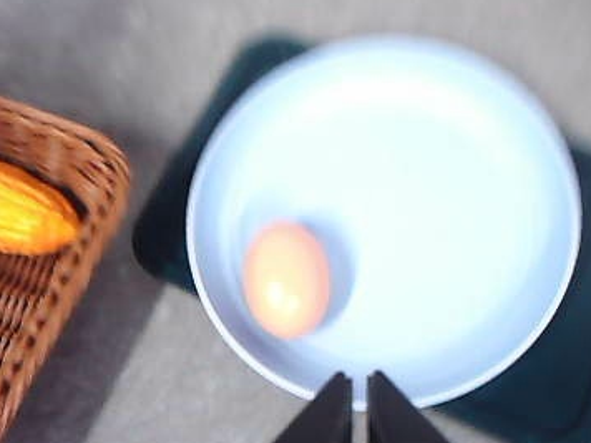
How far does pixel x=532, y=261 lie from the point of view of this shot? Use m. Just the number.
=> 0.37
How far from the camera would you say pixel x=422, y=95 is? Use m. Just the number.
=> 0.42
distance from camera to pixel x=478, y=83? Use m. Just the number.
=> 0.40
Give the depth of pixel x=555, y=337 relative to the camera. Use m. Just the number.
=> 0.37
I'm checking: pixel x=327, y=389 further than 0.086 meters from the camera? Yes or no?
=> yes
Camera distance of pixel x=148, y=345? Use m. Just the number.
=> 0.41
What is the true 3D distance from pixel x=148, y=345 to pixel x=327, y=389? Use m. Just the number.
=> 0.30
